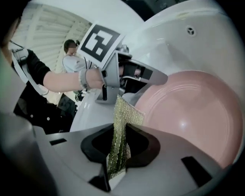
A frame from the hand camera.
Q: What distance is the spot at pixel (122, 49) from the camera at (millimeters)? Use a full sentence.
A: The spot at pixel (122, 49) appears at a camera distance of 81 mm.
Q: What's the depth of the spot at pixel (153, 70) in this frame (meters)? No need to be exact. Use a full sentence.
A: From the lens, the spot at pixel (153, 70) is about 0.10 m away.
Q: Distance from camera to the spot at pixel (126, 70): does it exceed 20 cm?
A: no
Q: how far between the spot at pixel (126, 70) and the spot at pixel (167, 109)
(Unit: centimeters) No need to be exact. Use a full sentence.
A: The segment joining the spot at pixel (126, 70) and the spot at pixel (167, 109) has a length of 13 cm.
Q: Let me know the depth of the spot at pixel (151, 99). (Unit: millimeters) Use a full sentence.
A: The range from the camera to the spot at pixel (151, 99) is 147 mm.
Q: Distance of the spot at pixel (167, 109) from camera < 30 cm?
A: yes
